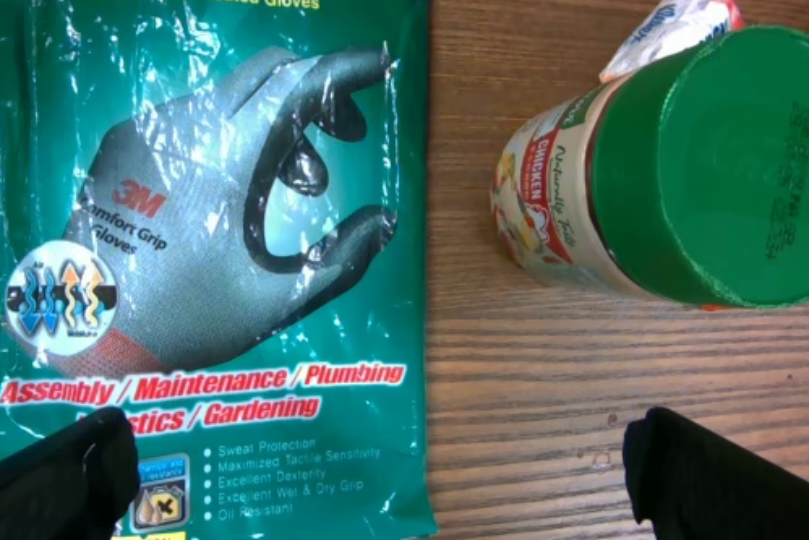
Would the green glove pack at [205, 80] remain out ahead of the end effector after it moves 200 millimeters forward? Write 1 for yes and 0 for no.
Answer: 0
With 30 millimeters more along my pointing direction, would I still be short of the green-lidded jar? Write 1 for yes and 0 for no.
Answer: 1
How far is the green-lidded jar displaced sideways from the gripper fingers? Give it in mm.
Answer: right: 67 millimeters
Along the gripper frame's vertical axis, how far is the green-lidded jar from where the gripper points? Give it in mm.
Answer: up: 34 millimeters
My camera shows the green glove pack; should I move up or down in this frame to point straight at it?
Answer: up
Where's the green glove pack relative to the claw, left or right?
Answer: left
